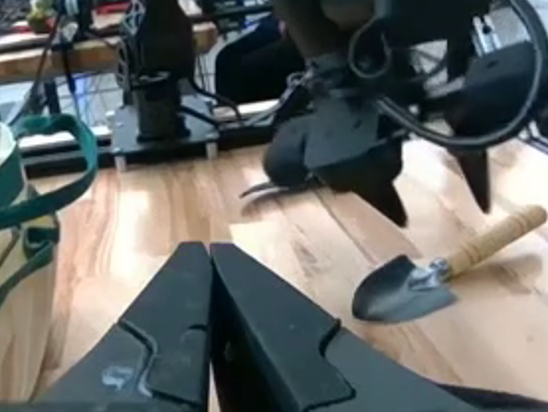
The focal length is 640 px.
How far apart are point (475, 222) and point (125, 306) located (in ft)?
0.990

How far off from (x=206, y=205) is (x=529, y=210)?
0.937ft

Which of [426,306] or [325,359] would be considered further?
[426,306]

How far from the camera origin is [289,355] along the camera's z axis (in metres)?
0.070

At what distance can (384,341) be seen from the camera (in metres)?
0.439

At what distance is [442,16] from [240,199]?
1.122 ft

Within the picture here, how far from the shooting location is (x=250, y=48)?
1881mm

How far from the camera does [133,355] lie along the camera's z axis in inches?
2.63

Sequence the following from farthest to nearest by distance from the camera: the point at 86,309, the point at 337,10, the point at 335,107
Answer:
1. the point at 86,309
2. the point at 335,107
3. the point at 337,10

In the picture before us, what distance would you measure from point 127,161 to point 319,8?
0.436 metres

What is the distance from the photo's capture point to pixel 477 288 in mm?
489

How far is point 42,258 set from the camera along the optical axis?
0.358 metres

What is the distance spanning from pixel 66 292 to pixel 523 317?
332mm

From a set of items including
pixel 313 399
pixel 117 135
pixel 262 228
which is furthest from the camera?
pixel 117 135

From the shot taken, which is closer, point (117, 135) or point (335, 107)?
point (335, 107)

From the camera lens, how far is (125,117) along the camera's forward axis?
32.99 inches

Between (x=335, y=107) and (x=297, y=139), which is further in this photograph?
(x=297, y=139)

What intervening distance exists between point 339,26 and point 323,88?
0.047 meters

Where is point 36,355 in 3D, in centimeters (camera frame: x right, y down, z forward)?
(-14.4, 9.1, 37.3)

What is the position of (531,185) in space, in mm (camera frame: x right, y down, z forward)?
(230, -21, 641)

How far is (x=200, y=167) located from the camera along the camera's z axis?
749mm

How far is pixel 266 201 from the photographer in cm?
64.8

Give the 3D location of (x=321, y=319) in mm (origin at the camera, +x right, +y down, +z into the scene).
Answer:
(5, 14, 80)
